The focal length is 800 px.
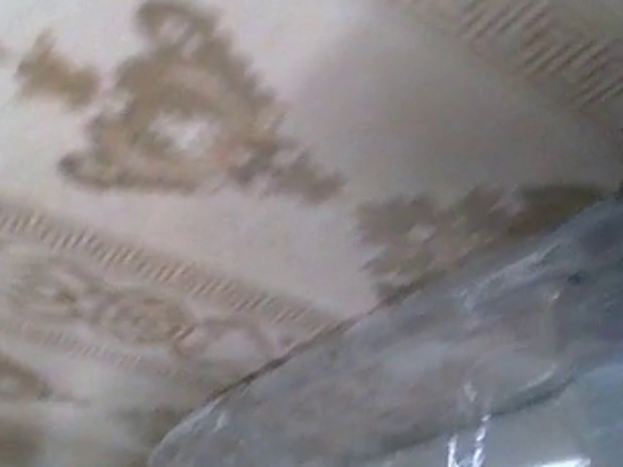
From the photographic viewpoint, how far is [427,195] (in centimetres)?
12.8

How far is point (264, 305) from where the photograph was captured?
16.7cm

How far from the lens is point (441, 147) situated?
0.118 meters

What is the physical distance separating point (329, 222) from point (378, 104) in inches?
1.24

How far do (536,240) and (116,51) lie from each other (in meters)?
0.071

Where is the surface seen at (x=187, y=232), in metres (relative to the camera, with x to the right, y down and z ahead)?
(-0.023, 0.000, 0.146)

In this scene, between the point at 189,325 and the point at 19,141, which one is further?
the point at 189,325

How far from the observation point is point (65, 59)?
0.359 feet

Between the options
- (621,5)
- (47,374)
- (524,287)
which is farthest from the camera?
(47,374)

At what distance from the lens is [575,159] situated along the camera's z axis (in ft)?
0.382

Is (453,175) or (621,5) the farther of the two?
(453,175)

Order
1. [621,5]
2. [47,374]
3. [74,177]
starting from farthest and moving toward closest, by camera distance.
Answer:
[47,374]
[74,177]
[621,5]

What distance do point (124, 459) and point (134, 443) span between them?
0.025 m

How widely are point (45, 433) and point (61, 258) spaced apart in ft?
0.441

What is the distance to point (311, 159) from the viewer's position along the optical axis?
12.3cm

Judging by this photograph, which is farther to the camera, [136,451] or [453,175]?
[136,451]

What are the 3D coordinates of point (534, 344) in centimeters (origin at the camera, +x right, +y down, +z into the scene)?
(3.0, 1.5, 10.5)

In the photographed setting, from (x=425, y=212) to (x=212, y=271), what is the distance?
0.047 m

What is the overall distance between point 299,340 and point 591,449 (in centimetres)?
9.4

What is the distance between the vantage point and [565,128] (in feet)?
0.365

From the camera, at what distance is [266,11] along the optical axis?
0.324 feet

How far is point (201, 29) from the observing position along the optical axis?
0.336ft

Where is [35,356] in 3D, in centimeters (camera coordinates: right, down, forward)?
(-7.3, 3.2, 20.7)
